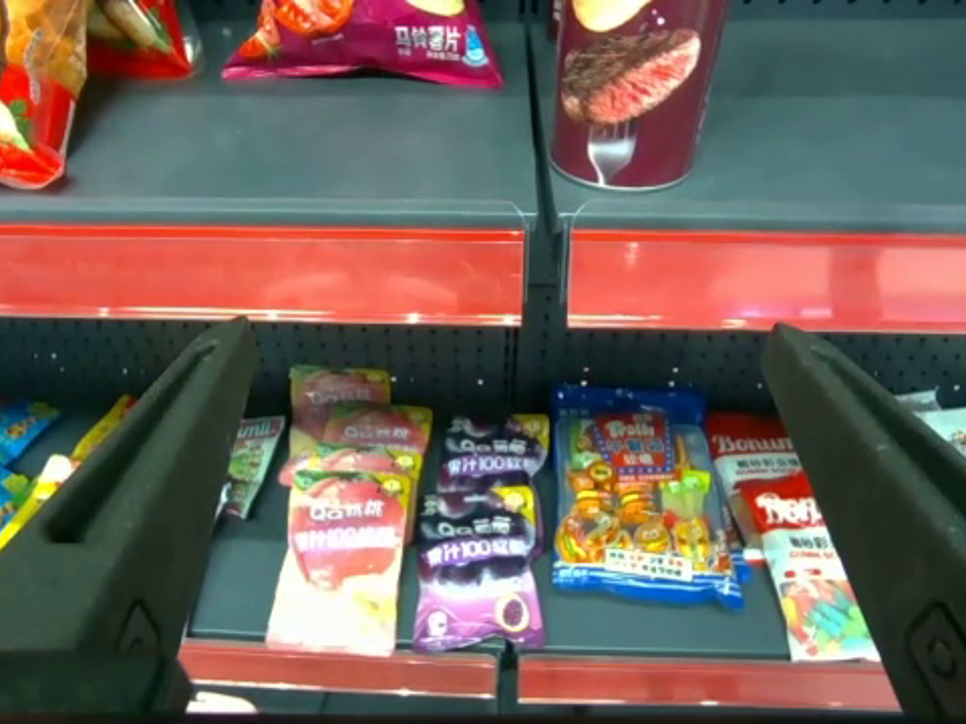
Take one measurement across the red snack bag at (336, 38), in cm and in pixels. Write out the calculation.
Real size ~ 14.2 cm
Opposite edges: (249, 36), (488, 44)
Size in pixels = sqrt((488 - 249)**2 + (44 - 36)**2) = 239 px
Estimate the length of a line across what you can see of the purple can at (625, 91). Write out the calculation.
Real size ~ 6.0 cm
Opposite edges: (556, 87), (704, 96)
Size in pixels = sqrt((704 - 556)**2 + (96 - 87)**2) = 148 px
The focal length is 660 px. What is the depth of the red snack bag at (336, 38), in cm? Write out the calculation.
Distance = focal length * real size / size in pixels = 660 * 14.2 / 239 = 39.2 cm
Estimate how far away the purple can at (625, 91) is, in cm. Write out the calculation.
Distance = focal length * real size / size in pixels = 660 * 6.0 / 148 = 26.8 cm
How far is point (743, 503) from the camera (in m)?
0.62
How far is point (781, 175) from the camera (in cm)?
28.8
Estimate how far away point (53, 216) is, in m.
0.28
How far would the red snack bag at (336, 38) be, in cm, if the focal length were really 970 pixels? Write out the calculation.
Distance = focal length * real size / size in pixels = 970 * 14.2 / 239 = 57.6 cm
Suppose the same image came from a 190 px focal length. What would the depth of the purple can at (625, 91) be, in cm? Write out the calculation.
Distance = focal length * real size / size in pixels = 190 * 6.0 / 148 = 7.7 cm
